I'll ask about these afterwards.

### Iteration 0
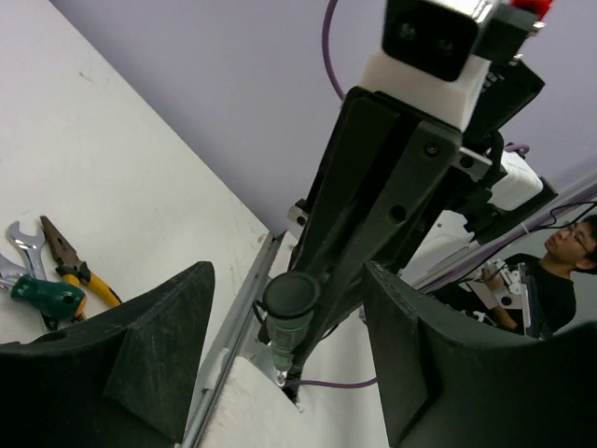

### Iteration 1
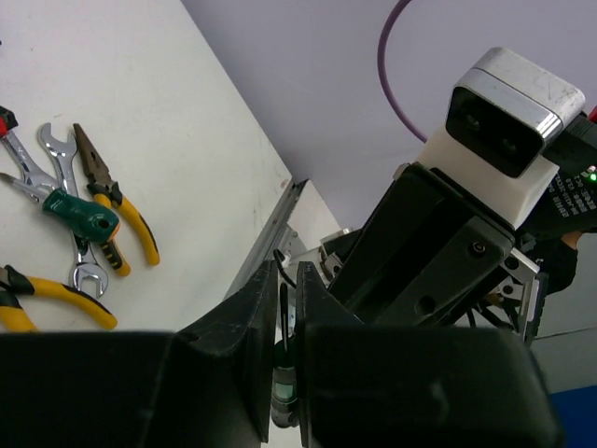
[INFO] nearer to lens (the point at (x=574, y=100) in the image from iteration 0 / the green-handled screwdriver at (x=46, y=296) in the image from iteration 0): The green-handled screwdriver at (x=46, y=296) in the image from iteration 0.
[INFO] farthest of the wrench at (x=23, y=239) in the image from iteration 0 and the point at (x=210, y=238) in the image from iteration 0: The point at (x=210, y=238) in the image from iteration 0.
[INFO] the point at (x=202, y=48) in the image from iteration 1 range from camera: 650 mm.
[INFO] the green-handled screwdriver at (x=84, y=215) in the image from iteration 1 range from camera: 308 mm.
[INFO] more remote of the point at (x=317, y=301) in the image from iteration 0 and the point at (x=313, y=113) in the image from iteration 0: The point at (x=313, y=113) in the image from iteration 0.
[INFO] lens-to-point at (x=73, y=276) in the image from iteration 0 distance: 381 mm.
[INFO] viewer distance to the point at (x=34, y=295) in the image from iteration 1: 280 mm.
